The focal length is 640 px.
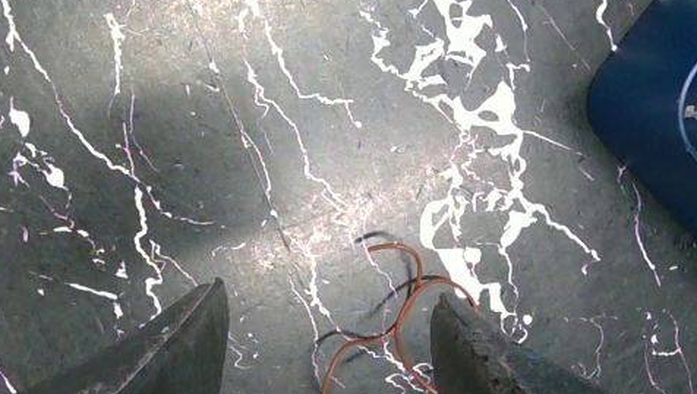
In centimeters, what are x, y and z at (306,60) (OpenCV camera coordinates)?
(-1.6, -5.1, 24.0)

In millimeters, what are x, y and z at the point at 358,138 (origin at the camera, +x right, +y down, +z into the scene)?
(4, -23, 251)

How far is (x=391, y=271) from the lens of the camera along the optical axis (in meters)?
0.265

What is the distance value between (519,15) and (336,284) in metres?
0.132

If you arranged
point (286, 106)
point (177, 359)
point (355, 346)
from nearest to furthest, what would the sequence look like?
1. point (177, 359)
2. point (286, 106)
3. point (355, 346)

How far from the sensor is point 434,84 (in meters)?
0.256

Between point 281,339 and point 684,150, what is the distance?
0.169 metres

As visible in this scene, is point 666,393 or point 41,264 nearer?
point 41,264

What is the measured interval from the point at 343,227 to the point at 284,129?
4.6cm

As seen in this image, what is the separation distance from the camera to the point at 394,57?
9.82 inches

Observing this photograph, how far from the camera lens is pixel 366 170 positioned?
25.4 centimetres

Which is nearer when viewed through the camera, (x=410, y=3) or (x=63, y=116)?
(x=63, y=116)

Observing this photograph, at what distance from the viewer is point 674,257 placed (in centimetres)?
30.4

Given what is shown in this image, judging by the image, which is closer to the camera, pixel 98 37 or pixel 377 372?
pixel 98 37

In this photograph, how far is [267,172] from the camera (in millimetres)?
244

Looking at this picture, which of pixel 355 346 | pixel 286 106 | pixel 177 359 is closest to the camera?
pixel 177 359

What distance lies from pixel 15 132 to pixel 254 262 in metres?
0.097

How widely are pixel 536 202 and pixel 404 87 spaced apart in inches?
3.13

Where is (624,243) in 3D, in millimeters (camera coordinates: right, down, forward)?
(128, 22, 294)

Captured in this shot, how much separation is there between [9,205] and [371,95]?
0.455ft

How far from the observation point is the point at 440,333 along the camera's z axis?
13.1 cm

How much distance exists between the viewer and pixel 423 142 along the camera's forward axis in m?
0.259

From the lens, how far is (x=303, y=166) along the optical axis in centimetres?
24.7
